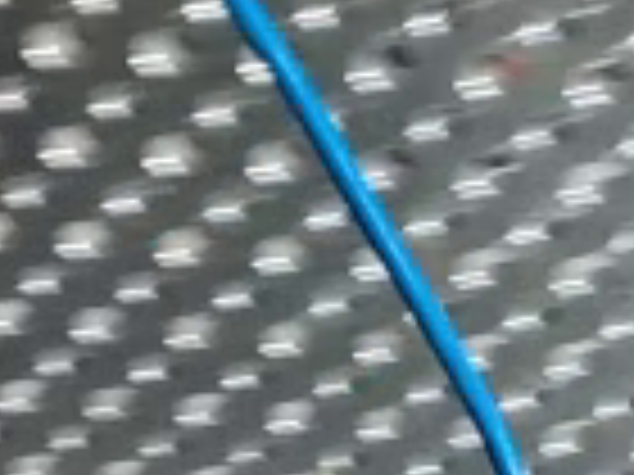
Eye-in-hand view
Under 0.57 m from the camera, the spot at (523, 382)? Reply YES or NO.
YES
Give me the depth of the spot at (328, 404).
29.5 cm
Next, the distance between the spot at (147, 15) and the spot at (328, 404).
8.8 cm
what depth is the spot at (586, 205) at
25.8 cm
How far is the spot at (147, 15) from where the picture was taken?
26.1 cm
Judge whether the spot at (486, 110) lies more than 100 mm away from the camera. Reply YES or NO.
YES
